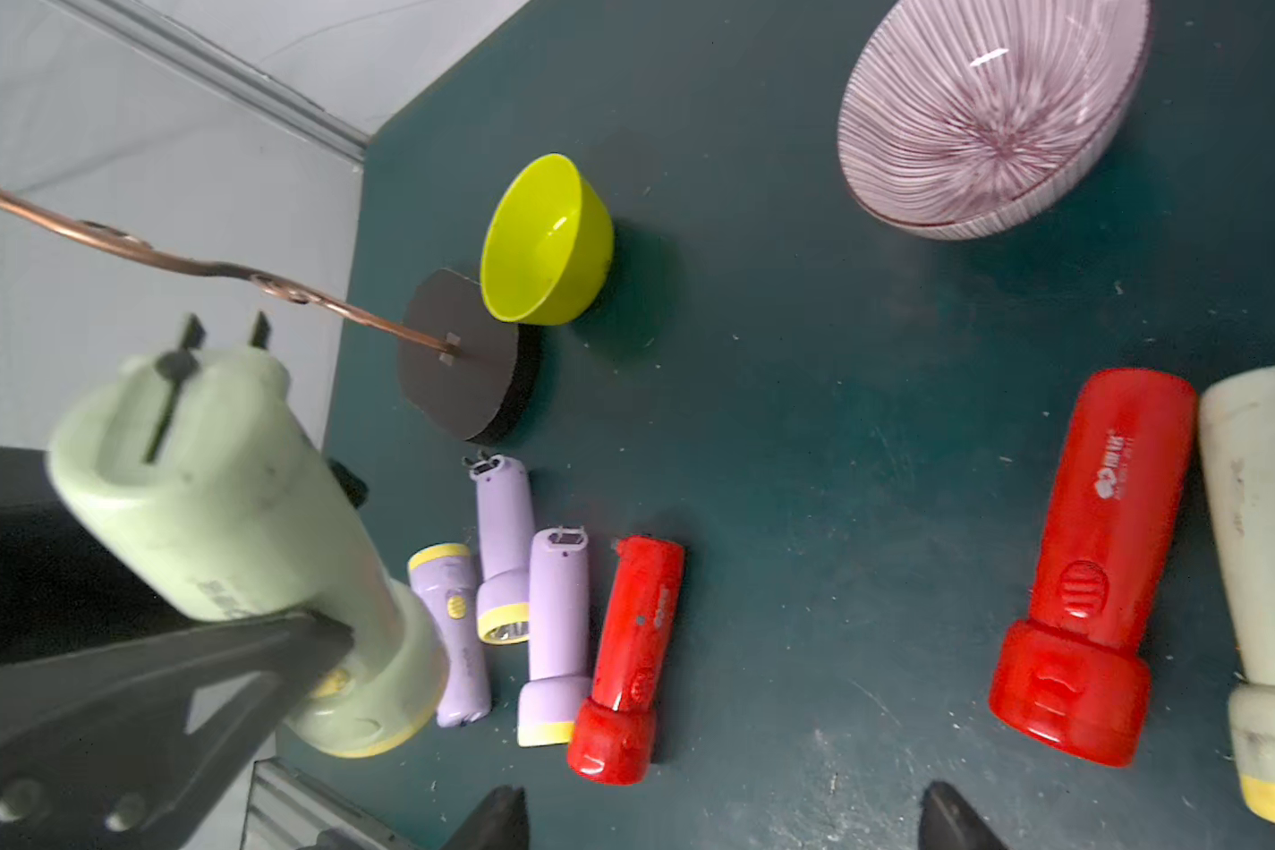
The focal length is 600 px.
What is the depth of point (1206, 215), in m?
0.228
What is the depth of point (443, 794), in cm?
45.9
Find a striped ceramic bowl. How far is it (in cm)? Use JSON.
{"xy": [990, 89], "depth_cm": 27.3}
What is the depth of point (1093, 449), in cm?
20.5
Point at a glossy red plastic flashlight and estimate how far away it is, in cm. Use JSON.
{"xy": [1068, 693], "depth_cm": 19.1}
